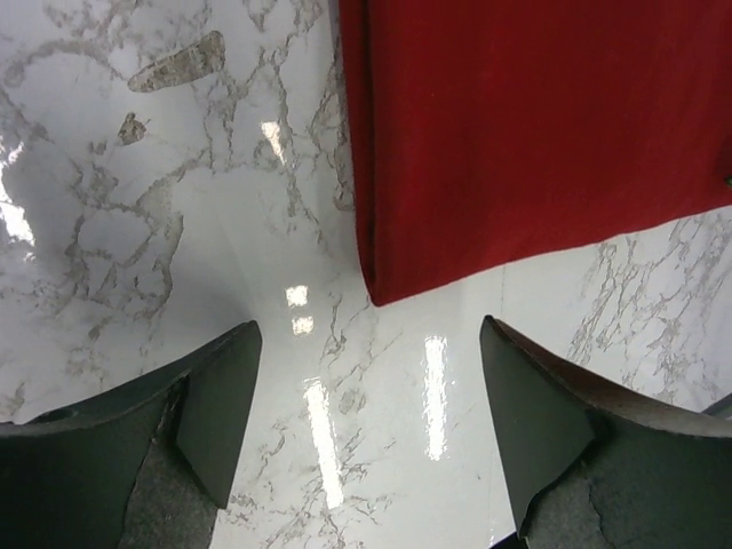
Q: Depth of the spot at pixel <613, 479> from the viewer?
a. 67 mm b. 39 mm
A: a. 67 mm
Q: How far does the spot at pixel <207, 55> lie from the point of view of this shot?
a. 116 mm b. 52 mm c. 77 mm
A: a. 116 mm
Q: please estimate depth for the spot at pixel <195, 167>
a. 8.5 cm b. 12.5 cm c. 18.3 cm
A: b. 12.5 cm
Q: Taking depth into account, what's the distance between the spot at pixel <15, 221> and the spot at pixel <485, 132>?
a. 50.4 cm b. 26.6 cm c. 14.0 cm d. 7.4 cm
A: c. 14.0 cm
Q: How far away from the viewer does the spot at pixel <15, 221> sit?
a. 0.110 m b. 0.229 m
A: a. 0.110 m
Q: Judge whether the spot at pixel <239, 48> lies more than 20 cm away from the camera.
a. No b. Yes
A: a. No
